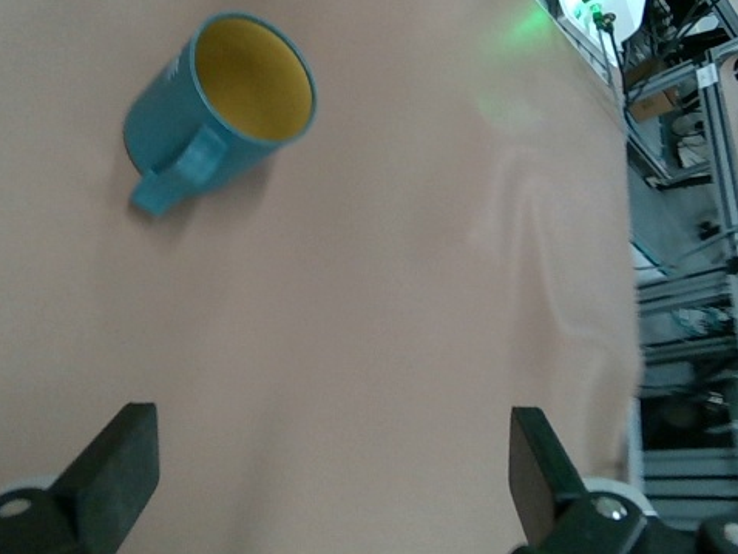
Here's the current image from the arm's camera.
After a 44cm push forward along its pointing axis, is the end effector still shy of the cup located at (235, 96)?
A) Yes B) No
B) No
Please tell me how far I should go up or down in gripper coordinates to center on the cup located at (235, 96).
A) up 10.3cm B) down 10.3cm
A) up 10.3cm
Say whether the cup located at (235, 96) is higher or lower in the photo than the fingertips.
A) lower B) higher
B) higher
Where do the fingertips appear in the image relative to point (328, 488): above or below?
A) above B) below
A) above
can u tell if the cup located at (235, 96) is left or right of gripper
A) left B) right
A) left
